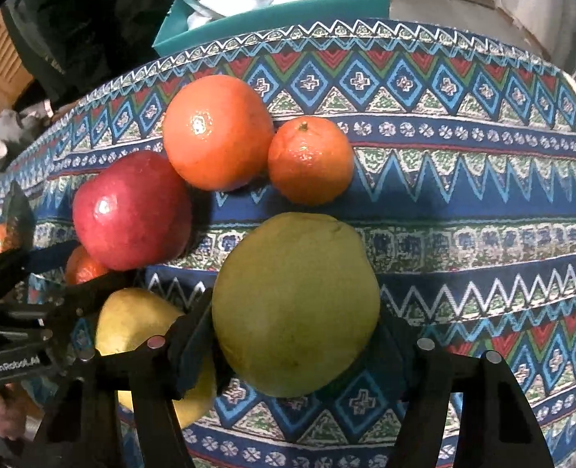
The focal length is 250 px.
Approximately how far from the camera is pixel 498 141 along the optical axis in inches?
4.88

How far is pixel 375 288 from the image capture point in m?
0.09

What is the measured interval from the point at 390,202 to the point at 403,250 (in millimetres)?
29

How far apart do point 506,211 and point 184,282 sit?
212 mm

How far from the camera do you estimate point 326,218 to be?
9.4 cm

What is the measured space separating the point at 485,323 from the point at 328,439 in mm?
109

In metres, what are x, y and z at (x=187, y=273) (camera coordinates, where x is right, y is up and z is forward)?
(-0.063, -0.025, 0.150)

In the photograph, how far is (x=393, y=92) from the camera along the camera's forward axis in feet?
0.48

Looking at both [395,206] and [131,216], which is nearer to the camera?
[131,216]

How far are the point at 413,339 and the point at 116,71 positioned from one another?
27.26 inches

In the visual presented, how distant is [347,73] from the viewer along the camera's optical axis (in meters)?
0.15

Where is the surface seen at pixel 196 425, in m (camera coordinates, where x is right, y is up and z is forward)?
(-0.058, -0.120, 0.117)

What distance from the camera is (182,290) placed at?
0.485 feet

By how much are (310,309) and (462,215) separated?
114mm

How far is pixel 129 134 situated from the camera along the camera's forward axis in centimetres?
18.7

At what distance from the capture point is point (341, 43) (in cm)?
15.0

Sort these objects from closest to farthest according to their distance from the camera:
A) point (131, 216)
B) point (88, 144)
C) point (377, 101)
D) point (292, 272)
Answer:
point (292, 272) < point (131, 216) < point (377, 101) < point (88, 144)

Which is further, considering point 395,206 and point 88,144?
point 88,144

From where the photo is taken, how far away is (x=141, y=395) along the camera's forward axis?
50mm

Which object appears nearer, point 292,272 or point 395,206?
point 292,272

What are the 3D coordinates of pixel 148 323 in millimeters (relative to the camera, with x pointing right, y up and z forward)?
(-62, -40, 95)

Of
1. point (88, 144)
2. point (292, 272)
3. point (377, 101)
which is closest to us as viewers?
point (292, 272)

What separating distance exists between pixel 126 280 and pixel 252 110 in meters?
0.13
